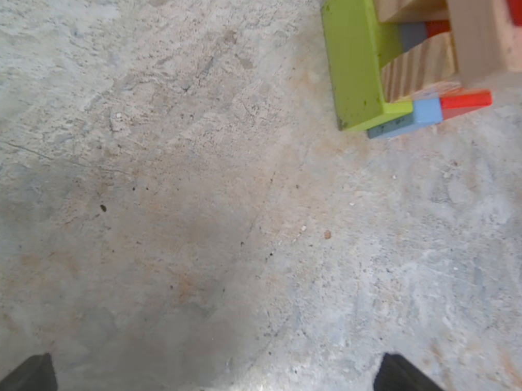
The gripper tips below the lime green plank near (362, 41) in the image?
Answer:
yes
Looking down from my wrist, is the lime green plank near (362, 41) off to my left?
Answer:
no
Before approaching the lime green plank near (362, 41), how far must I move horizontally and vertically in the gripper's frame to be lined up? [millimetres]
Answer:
64 to the right, then 69 up
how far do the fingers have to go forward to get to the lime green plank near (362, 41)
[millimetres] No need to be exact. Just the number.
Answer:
92
